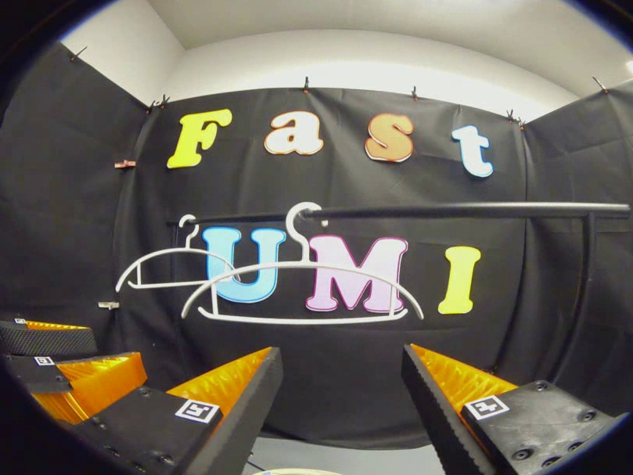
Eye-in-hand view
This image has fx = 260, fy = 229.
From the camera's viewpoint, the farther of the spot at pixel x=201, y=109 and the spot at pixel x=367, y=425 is the spot at pixel x=201, y=109.
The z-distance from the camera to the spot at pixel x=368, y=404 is 31.7 inches.
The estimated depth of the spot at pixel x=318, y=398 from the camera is 32.1 inches.
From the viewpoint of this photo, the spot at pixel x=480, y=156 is 34.8 inches away.
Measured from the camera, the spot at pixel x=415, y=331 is 33.2 inches away.
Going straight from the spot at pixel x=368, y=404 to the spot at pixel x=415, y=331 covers 16.2 inches.
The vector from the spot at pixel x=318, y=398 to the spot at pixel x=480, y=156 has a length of 53.6 inches.
